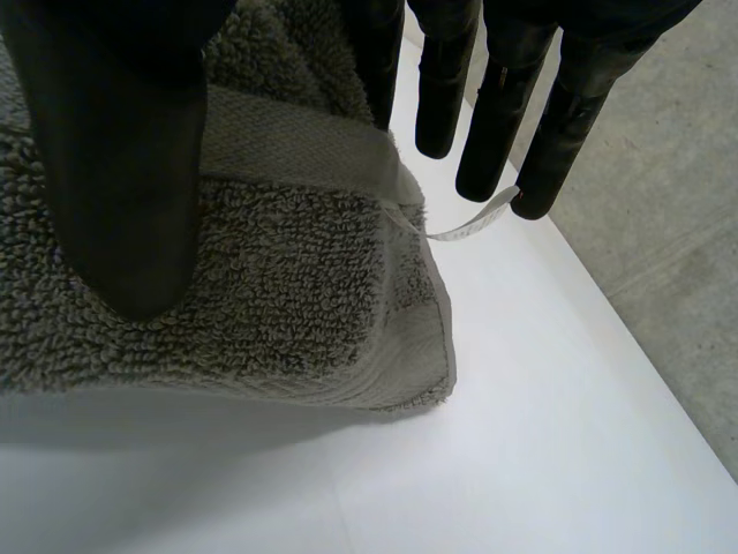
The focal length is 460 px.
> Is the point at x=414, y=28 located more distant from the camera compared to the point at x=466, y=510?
Yes.
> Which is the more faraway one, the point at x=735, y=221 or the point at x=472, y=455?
The point at x=735, y=221.
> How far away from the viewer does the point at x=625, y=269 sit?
60.5 cm.
